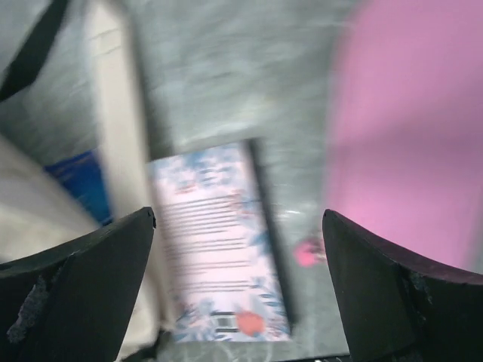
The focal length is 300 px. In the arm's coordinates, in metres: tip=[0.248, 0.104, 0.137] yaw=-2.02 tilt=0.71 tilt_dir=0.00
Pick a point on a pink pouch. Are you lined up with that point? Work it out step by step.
Pink pouch: pixel (404, 165)
Where the gripper would land if lowered vertically: (293, 167)
Gap right in the image ≈ 0.083 m
Gap up in the image ≈ 0.014 m
Image right, in the arm's axes = (cos(yaw), sin(yaw)) = (cos(-2.02), sin(-2.02)) = (-0.434, -0.901)
Image up, in the arm's axes = (-sin(yaw), cos(yaw)) = (0.901, -0.434)
Move = gap right * image right + gap up * image up = 0.083 * (-0.434, -0.901) + 0.014 * (0.901, -0.434) = (-0.023, -0.081) m
Goal = tip + move = (0.248, 0.104) + (-0.023, -0.081) = (0.225, 0.023) m
Length of the move = sqrt((-0.023)^2 + (-0.081)^2) = 0.084 m
Lined up (within 0.02 m)? 0.084 >= 0.02, so no
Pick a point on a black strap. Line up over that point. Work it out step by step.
Black strap: pixel (23, 71)
Where the gripper would land if lowered vertically: (293, 167)
Gap right in the image ≈ -0.319 m
Gap up in the image ≈ 0.094 m
Image right, in the arm's axes = (cos(yaw), sin(yaw)) = (cos(-2.02), sin(-2.02)) = (-0.434, -0.901)
Image up, in the arm's axes = (-sin(yaw), cos(yaw)) = (0.901, -0.434)
Move = gap right * image right + gap up * image up = -0.319 * (-0.434, -0.901) + 0.094 * (0.901, -0.434) = (0.223, 0.247) m
Goal = tip + move = (0.248, 0.104) + (0.223, 0.247) = (0.471, 0.351) m
Length of the move = sqrt(0.223^2 + 0.247^2) = 0.333 m
Lined up before moving (within 0.02 m)? 0.333 >= 0.02, so no
